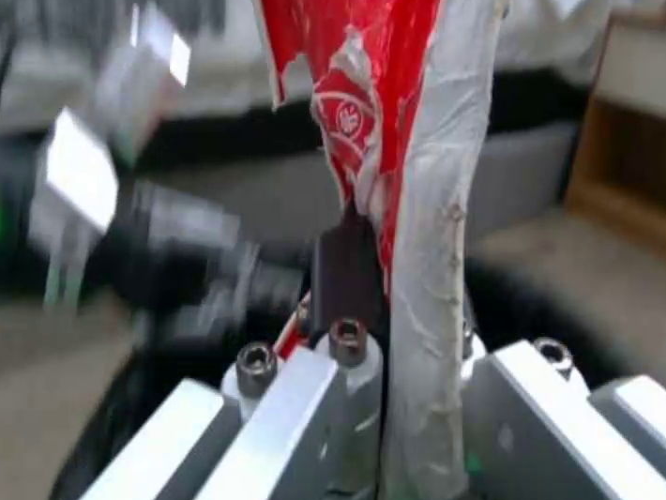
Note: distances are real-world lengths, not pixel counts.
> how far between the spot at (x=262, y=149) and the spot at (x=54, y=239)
Approx. 26.5in
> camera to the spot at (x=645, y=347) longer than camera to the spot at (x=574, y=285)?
No
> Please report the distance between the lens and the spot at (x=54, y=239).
Approx. 7.4in
